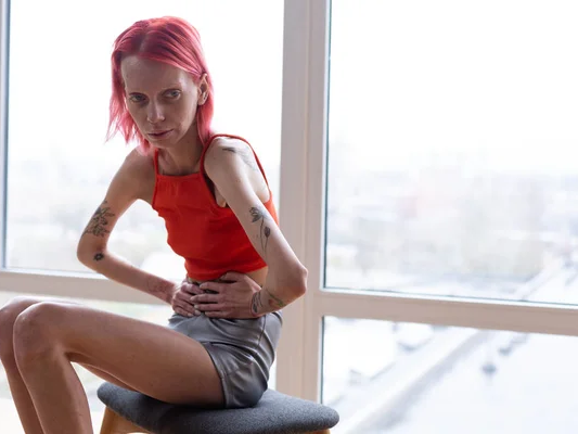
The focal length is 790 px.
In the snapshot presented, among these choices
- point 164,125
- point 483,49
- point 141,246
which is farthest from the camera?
point 141,246

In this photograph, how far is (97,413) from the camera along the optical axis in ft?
8.84

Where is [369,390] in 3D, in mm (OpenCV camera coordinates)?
(242, 521, 2368)

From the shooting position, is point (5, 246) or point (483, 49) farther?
point (5, 246)

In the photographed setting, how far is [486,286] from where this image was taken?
7.32 ft

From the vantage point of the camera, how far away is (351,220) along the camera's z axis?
7.75 ft

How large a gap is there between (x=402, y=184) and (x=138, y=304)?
38.3 inches

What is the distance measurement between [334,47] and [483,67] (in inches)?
17.4

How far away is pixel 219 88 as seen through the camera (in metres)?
2.47

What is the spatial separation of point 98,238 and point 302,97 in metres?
0.75

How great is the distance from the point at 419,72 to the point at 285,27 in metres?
0.42

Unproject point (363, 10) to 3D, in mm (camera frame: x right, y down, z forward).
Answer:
(221, -610, 2322)

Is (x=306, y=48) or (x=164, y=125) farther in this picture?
(x=306, y=48)

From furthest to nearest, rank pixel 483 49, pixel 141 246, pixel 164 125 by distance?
1. pixel 141 246
2. pixel 483 49
3. pixel 164 125

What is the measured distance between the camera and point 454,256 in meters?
2.26

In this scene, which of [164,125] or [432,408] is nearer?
[164,125]

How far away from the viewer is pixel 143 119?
1745mm

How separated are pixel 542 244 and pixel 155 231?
122cm

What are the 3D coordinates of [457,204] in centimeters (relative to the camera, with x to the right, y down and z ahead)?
(48, -4, 226)

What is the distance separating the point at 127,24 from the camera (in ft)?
8.48

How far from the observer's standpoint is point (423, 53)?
7.46ft

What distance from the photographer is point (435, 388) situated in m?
2.29

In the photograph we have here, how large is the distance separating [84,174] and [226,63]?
0.64 meters
